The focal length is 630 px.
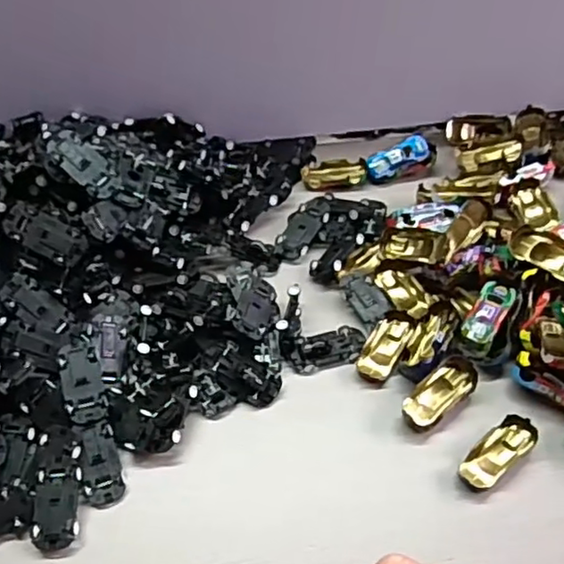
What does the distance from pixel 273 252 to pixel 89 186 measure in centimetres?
16.5

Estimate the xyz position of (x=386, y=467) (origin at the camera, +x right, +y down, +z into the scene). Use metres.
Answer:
(0.078, 0.137, 0.450)

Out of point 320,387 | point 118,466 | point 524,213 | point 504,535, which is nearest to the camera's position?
point 504,535

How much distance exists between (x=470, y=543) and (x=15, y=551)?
313 millimetres

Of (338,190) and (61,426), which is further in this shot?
(338,190)

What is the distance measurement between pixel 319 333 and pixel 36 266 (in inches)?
9.14

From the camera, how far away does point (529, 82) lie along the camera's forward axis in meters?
1.266

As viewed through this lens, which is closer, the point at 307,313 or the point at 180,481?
the point at 180,481

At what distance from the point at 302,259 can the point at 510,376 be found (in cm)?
20.8

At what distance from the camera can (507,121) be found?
26.29 inches

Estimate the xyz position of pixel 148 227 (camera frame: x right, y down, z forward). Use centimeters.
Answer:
(-11.1, -4.2, 54.2)

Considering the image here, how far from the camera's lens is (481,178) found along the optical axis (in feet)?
2.064

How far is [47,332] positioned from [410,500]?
30.4 cm

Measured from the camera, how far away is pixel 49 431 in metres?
0.457

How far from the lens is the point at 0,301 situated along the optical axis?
0.490 m

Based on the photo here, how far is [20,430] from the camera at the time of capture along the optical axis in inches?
18.07

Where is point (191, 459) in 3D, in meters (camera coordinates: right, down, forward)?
(-0.068, 0.133, 0.460)

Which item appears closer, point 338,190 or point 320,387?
point 320,387

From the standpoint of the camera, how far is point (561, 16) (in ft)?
4.129

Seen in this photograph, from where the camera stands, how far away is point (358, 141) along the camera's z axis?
2.310 feet

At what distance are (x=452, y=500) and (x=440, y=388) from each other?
0.087 meters

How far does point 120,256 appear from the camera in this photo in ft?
1.827

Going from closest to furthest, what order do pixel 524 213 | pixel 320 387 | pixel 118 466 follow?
1. pixel 118 466
2. pixel 320 387
3. pixel 524 213
